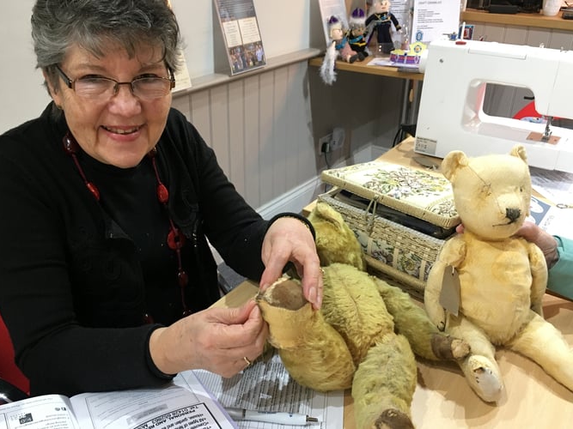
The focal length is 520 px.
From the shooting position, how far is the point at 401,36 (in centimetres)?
258

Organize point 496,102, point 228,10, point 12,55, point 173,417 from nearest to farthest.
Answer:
point 173,417 → point 12,55 → point 228,10 → point 496,102

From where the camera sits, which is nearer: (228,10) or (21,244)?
(21,244)

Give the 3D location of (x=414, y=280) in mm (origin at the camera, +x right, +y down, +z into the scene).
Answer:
(262, 137, 1061)

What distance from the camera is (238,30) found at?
2.07 metres

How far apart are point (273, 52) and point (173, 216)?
1.53m

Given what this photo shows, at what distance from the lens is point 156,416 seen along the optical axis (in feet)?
2.39

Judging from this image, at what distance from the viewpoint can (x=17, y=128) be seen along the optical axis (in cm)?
95

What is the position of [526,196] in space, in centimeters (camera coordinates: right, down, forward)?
(40, -3, 87)

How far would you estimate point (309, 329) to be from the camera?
2.53ft

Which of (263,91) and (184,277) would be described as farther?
(263,91)

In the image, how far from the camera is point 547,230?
124cm

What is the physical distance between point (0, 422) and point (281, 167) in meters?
2.11

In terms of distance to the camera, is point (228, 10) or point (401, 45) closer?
point (228, 10)

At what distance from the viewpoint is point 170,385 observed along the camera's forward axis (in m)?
0.81

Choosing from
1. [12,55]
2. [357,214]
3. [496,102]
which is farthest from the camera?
[496,102]

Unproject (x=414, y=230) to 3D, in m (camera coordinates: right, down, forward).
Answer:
(0.26, 0.03, 1.06)

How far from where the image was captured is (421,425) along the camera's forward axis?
80cm

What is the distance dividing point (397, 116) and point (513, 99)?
2.42 feet

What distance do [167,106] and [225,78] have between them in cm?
117

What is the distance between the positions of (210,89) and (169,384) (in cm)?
149

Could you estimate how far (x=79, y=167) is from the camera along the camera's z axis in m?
0.96

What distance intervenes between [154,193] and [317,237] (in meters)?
0.35
